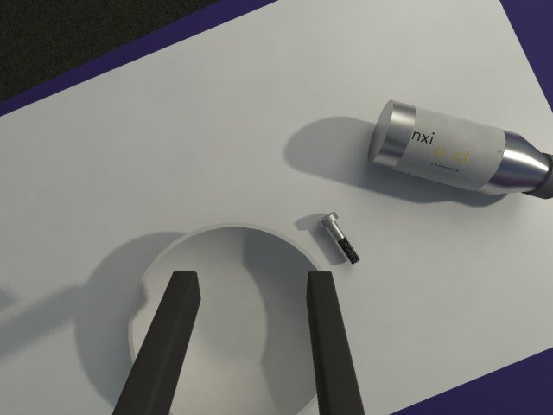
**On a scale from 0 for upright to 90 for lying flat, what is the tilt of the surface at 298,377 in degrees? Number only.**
42

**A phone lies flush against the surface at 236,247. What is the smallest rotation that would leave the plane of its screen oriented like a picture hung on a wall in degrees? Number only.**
48

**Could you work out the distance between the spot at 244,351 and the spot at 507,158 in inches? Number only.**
8.8

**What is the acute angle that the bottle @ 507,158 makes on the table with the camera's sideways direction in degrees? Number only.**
16

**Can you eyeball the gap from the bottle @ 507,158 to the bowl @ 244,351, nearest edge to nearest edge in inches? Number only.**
3.1

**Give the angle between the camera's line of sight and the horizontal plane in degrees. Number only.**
87

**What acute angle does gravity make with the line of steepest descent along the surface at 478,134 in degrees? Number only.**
70

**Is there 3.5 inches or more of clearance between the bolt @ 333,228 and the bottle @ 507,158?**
no

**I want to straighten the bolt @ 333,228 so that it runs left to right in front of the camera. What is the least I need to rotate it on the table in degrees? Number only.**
57

